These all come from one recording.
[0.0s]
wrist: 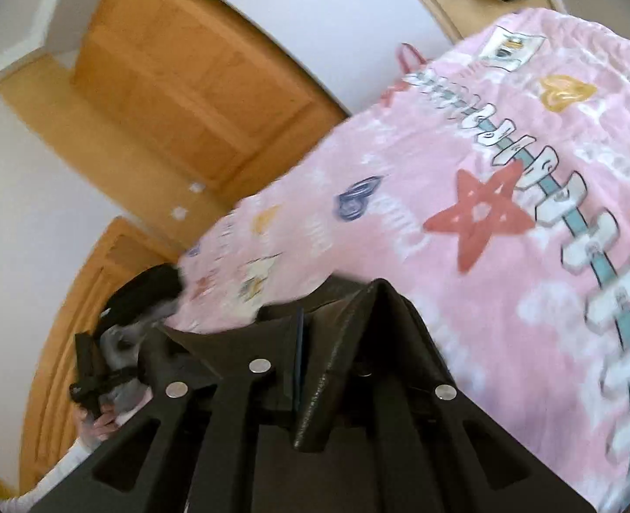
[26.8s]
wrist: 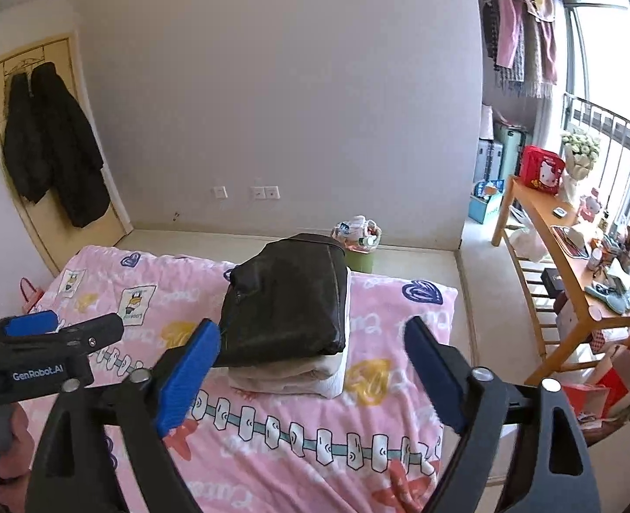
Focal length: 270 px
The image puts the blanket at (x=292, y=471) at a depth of 41.5 cm.
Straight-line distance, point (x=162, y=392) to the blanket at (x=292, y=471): 52.2 cm.
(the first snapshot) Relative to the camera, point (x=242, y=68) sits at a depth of 112.5 cm.
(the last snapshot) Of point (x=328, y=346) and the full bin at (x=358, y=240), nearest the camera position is point (x=328, y=346).
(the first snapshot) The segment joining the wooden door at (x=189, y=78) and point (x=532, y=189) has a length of 161.5 cm.
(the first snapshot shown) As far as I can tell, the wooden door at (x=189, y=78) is 115.6 cm from the camera.
